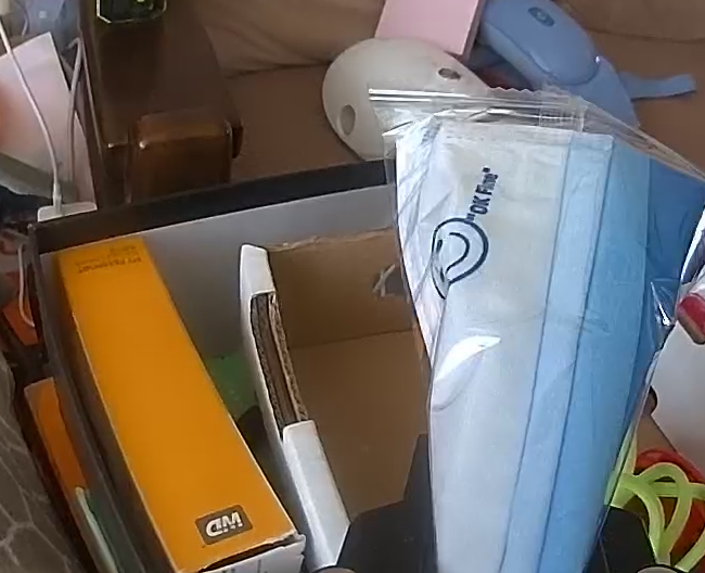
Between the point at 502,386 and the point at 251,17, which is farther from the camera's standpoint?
the point at 251,17

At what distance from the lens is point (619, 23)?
106.8cm

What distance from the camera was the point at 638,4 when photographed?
105.5 centimetres

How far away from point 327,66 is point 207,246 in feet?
1.88

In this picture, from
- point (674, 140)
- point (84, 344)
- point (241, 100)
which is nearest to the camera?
point (84, 344)

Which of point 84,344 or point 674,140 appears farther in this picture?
point 674,140

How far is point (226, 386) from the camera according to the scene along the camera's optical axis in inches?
11.85

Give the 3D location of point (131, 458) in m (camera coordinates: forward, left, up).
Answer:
(0.187, 0.067, -0.049)

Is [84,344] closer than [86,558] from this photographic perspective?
Yes

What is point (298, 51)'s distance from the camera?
0.77 m

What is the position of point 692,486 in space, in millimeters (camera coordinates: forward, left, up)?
(196, -111, -68)

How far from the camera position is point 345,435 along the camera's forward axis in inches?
10.33

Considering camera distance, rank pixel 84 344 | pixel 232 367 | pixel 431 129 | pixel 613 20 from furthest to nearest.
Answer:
pixel 613 20, pixel 232 367, pixel 84 344, pixel 431 129

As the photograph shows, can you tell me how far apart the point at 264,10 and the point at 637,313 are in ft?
2.39

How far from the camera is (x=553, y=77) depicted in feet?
2.47

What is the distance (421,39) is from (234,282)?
1.855 ft

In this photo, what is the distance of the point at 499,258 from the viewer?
0.11 meters

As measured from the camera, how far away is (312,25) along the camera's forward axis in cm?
76.1

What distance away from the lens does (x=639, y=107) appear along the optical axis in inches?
35.45

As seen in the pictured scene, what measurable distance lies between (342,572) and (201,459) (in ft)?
0.39

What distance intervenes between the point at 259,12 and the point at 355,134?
8.14 inches

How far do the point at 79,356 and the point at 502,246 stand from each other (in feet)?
0.52

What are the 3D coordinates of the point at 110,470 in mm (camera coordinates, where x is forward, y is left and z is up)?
(191, 76, -55)
